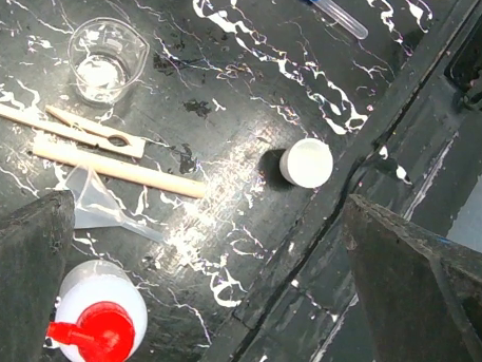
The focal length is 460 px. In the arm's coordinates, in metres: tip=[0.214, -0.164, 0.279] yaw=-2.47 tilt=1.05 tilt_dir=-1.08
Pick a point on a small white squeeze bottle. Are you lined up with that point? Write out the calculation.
Small white squeeze bottle: at (96, 317)
Where the gripper would land if lowered vertically: (117, 209)
Error right in the picture ~ -0.024 m
Error up in the picture ~ -0.062 m
Picture right, in the arm's axes = (cos(yaw), sin(yaw)) = (cos(-2.47), sin(-2.47)) = (-0.783, -0.622)
Picture up, in the arm's axes = (-sin(yaw), cos(yaw)) = (0.622, -0.783)
Move = error right * picture right + error up * picture up = -0.024 * (-0.783, -0.622) + (-0.062) * (0.622, -0.783) = (-0.020, 0.063) m
Target = tip + move = (0.214, -0.164) + (-0.020, 0.063) = (0.194, -0.101) m
Distance to move = sqrt((-0.020)**2 + 0.063**2) = 0.066 m
Lined up (within 0.02 m)? 0.066 >= 0.02, so no
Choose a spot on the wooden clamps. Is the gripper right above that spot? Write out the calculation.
Wooden clamps: at (128, 146)
Where the gripper would land if lowered vertically: (117, 209)
Error right in the picture ~ 0.007 m
Error up in the picture ~ 0.053 m
Picture right, in the arm's axes = (cos(yaw), sin(yaw)) = (cos(-2.47), sin(-2.47)) = (-0.783, -0.622)
Picture up, in the arm's axes = (-sin(yaw), cos(yaw)) = (0.622, -0.783)
Move = error right * picture right + error up * picture up = 0.007 * (-0.783, -0.622) + 0.053 * (0.622, -0.783) = (0.027, -0.046) m
Target = tip + move = (0.214, -0.164) + (0.027, -0.046) = (0.241, -0.210) m
Distance to move = sqrt(0.027**2 + (-0.046)**2) = 0.053 m
Lined up (within 0.02 m)? 0.053 >= 0.02, so no
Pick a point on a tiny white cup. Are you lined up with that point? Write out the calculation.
Tiny white cup: at (306, 162)
Where the gripper would land if lowered vertically: (117, 209)
Error right in the picture ~ 0.164 m
Error up in the picture ~ 0.044 m
Picture right, in the arm's axes = (cos(yaw), sin(yaw)) = (cos(-2.47), sin(-2.47)) = (-0.783, -0.622)
Picture up, in the arm's axes = (-sin(yaw), cos(yaw)) = (0.622, -0.783)
Move = error right * picture right + error up * picture up = 0.164 * (-0.783, -0.622) + 0.044 * (0.622, -0.783) = (-0.101, -0.136) m
Target = tip + move = (0.214, -0.164) + (-0.101, -0.136) = (0.113, -0.300) m
Distance to move = sqrt((-0.101)**2 + (-0.136)**2) = 0.169 m
Lined up (within 0.02 m)? 0.169 >= 0.02, so no
